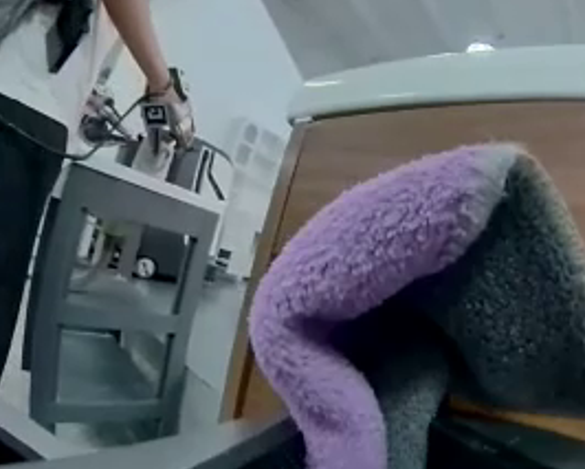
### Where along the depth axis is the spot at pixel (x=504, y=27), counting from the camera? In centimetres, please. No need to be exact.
The camera is 378 cm from the spot at pixel (x=504, y=27).

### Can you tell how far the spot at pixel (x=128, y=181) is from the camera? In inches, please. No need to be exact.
30 in or so.

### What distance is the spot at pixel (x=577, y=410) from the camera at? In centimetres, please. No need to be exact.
I'd say 5 cm.

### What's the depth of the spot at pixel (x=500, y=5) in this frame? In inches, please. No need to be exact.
I'd estimate 138 in.

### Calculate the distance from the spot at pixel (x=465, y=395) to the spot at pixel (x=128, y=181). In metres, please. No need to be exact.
~0.83 m

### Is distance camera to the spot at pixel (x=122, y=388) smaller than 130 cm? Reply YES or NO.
YES

